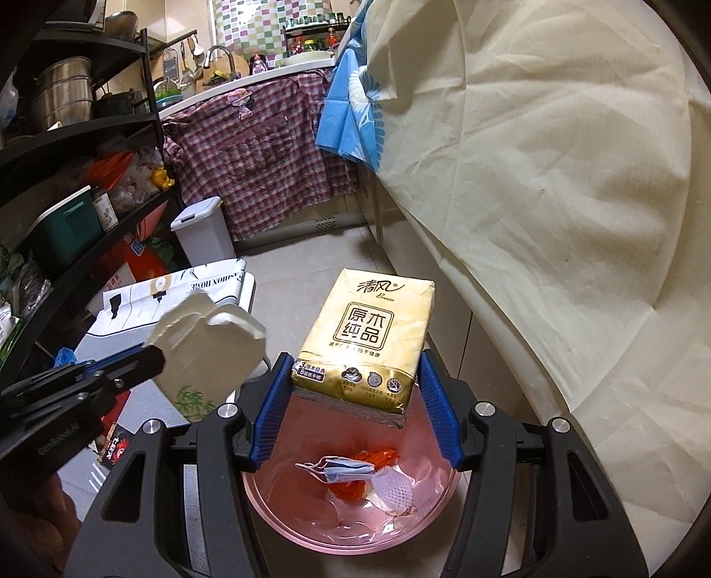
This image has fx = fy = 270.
Between the surface at <319, 65> and the surface at <371, 515>, the one closer to the camera is the surface at <371, 515>.
The surface at <393, 454> sits deeper in the scene than the surface at <308, 484>, by 0.08 m.
The surface at <253, 422> has a depth from the camera of 0.07 m.
The nearer to the camera, of the surface at <224, 480> and the surface at <145, 366>, is the surface at <224, 480>.
